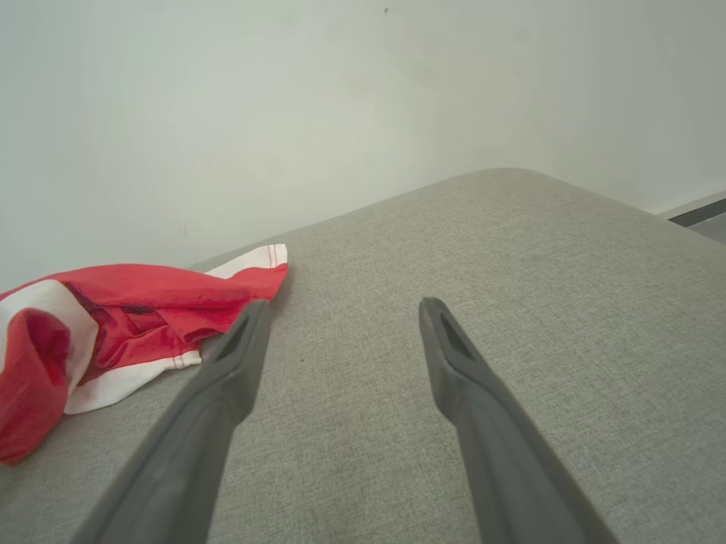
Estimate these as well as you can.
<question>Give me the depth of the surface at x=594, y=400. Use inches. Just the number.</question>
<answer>7.0</answer>
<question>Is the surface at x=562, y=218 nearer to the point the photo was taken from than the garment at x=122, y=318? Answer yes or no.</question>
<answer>no</answer>
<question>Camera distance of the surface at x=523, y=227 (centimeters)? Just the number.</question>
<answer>33.7</answer>
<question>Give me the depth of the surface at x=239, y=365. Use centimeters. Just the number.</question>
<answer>8.5</answer>
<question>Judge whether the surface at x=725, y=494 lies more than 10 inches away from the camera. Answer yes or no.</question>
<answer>no</answer>
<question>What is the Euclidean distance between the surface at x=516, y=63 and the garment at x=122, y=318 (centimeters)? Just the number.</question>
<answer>64.6</answer>
